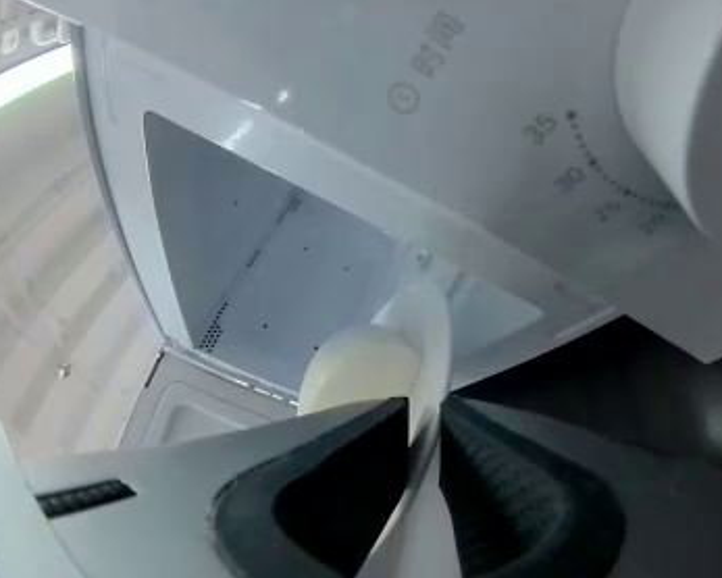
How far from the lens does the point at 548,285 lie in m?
0.105

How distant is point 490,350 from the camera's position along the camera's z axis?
0.163 metres

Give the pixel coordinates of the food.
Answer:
(361, 364)

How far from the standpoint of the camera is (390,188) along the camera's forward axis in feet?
0.291

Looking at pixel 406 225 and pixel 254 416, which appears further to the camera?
pixel 254 416

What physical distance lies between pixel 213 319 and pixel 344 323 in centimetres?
15.6

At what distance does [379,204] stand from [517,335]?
0.100m

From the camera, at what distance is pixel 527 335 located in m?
0.141

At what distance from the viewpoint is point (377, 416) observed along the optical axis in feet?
0.325

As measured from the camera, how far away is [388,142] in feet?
0.251

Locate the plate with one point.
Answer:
(404, 547)

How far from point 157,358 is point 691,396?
0.412 meters

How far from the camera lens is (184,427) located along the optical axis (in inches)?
11.97

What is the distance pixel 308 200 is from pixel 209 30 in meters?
0.403

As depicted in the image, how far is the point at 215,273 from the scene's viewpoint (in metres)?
0.308

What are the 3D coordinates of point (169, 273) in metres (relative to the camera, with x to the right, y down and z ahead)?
(-0.121, -0.007, 0.190)

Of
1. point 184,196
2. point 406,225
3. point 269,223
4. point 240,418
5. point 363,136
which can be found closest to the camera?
point 363,136

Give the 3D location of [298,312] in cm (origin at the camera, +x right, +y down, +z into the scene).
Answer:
(-7.7, 3.0, 39.4)

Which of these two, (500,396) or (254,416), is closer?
(500,396)
